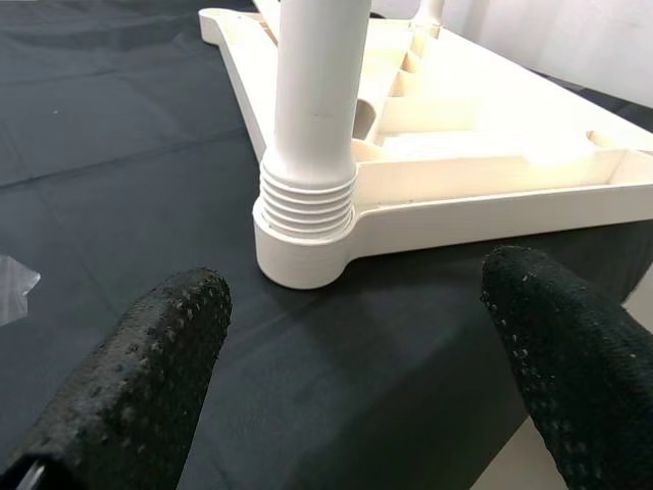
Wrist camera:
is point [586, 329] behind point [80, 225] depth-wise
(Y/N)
N

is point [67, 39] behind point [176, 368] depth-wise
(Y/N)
Y

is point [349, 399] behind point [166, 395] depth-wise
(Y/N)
Y

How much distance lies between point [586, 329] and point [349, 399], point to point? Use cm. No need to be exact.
approximately 14 cm

